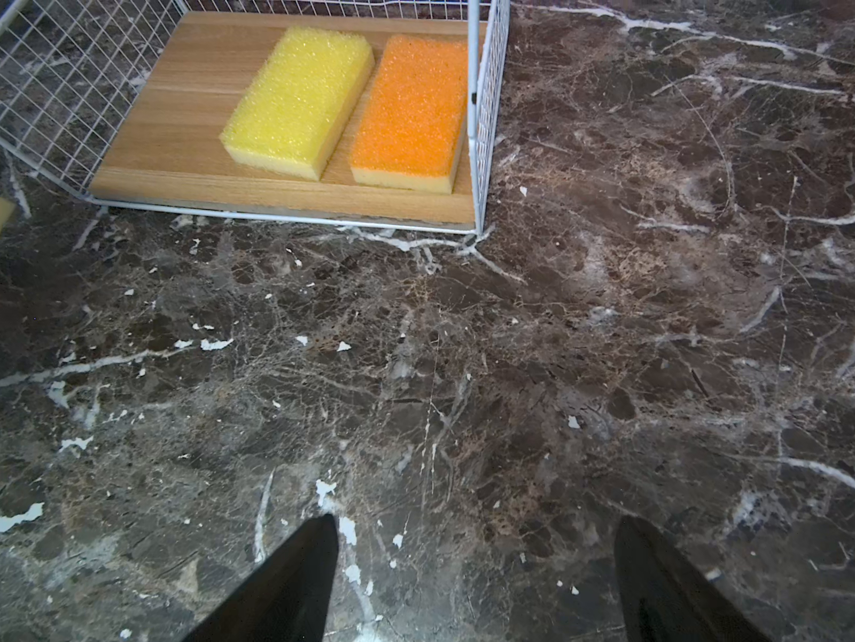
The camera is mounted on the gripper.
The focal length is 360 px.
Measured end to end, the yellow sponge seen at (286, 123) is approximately 5 inches.
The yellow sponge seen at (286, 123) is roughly 3 inches across.
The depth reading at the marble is 9 inches.
